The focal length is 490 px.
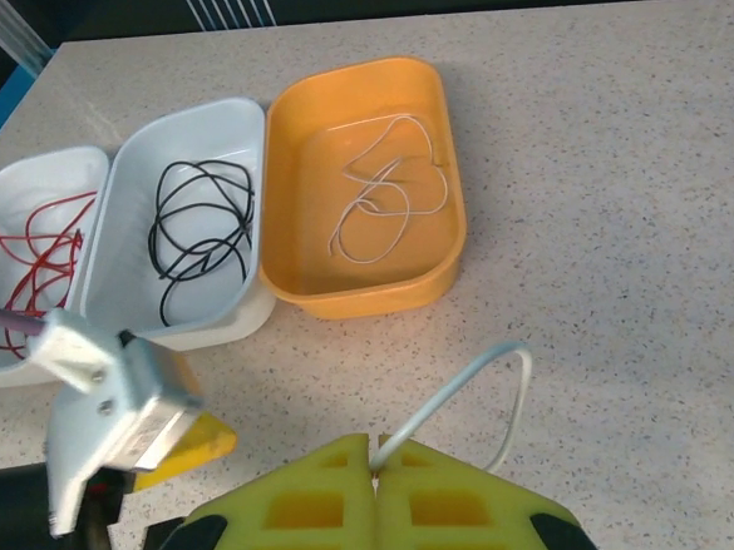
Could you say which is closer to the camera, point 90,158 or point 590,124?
point 590,124

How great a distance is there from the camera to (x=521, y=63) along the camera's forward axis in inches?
19.84

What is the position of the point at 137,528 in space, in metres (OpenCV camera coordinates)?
(-0.175, 0.193, 0.369)

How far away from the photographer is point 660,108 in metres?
0.437

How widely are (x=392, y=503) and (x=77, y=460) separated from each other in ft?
0.586

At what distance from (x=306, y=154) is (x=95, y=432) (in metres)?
0.363

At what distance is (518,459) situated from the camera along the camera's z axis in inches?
12.98

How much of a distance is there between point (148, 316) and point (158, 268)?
0.049m

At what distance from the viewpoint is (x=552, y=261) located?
1.287 feet

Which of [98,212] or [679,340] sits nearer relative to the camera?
[679,340]

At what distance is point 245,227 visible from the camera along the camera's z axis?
47.0 centimetres

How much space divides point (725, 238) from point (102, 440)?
42.5 centimetres

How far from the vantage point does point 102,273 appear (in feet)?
1.414

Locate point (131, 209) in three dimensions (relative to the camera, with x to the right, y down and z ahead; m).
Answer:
(-0.234, -0.065, 0.486)

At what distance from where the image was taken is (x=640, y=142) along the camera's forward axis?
0.426 meters

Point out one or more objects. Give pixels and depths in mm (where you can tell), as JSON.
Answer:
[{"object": "orange tray", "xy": [354, 305], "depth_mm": 366}, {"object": "whitish cable", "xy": [454, 386]}]

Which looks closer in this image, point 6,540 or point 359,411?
point 6,540

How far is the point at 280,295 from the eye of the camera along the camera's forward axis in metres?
0.361
